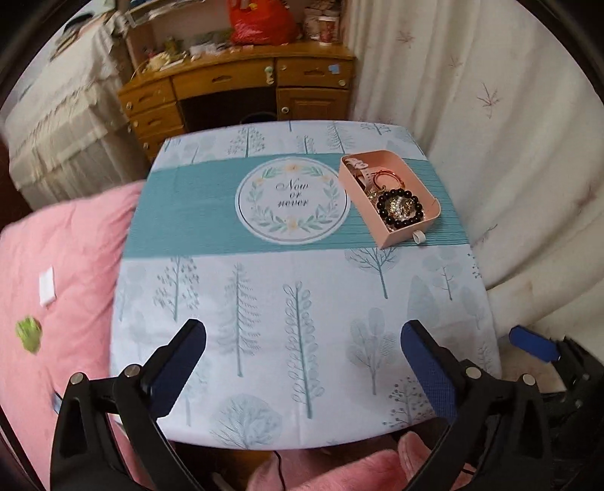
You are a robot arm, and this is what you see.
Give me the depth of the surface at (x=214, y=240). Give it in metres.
0.363 metres.
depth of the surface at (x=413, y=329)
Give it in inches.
3.8 inches.
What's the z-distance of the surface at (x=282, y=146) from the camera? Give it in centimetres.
46.9 centimetres.
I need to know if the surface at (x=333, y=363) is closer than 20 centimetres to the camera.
No.
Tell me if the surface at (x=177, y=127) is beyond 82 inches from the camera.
No.
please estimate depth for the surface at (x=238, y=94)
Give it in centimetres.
94.5 centimetres.
